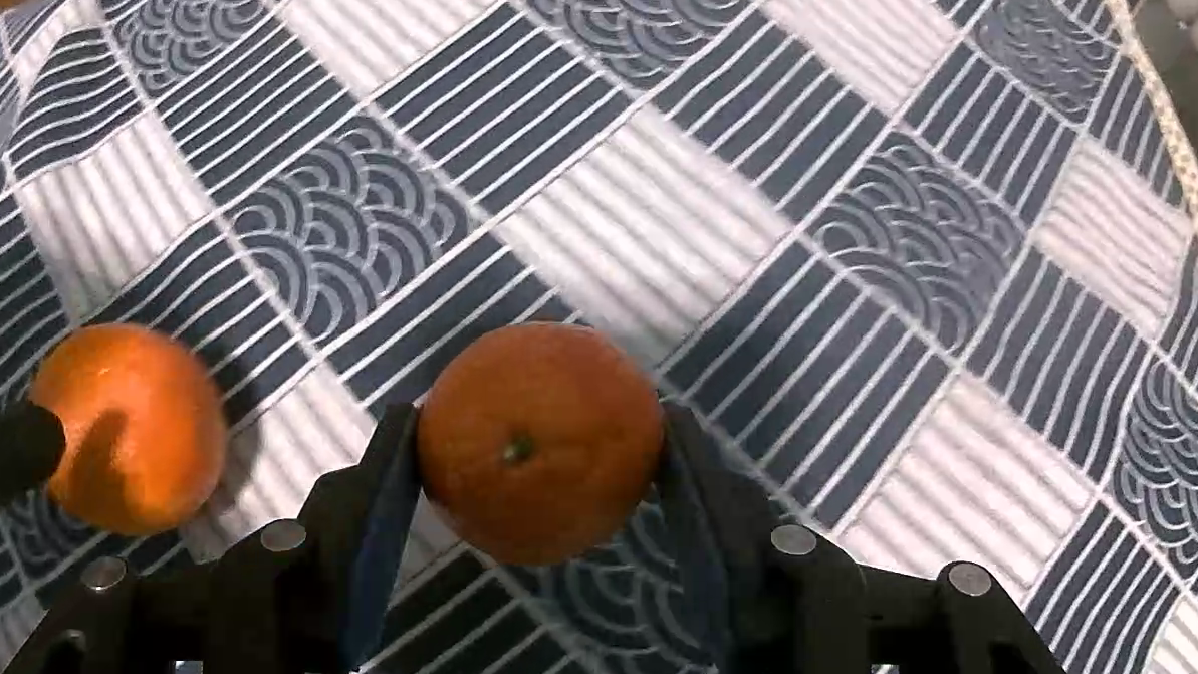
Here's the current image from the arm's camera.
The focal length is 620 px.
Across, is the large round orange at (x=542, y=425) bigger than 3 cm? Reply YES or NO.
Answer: YES
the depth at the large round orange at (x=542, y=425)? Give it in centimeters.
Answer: 9.5 cm from the camera.
